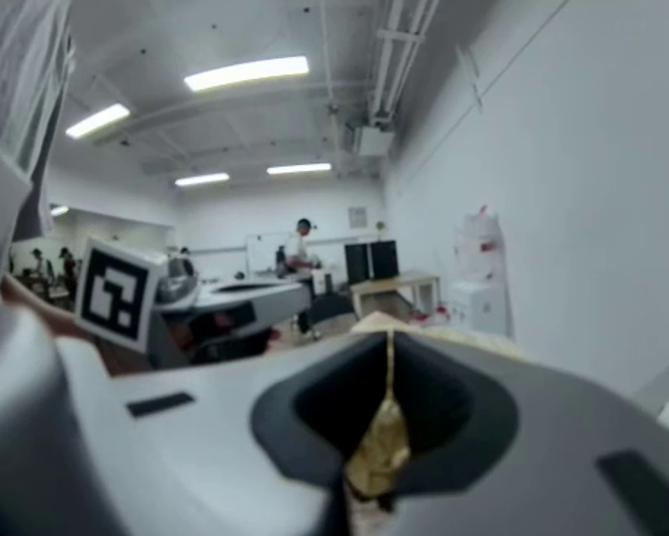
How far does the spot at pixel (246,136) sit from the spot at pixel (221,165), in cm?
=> They're about 106.7cm apart.
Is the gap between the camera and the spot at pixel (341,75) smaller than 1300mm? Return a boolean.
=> false
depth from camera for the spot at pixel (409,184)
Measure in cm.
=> The camera is 297.0cm from the spot at pixel (409,184).
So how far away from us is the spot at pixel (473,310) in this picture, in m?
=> Approximately 1.197m.
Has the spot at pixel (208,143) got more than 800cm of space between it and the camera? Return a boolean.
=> false
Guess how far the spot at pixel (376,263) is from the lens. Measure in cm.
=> Roughly 269.6cm.
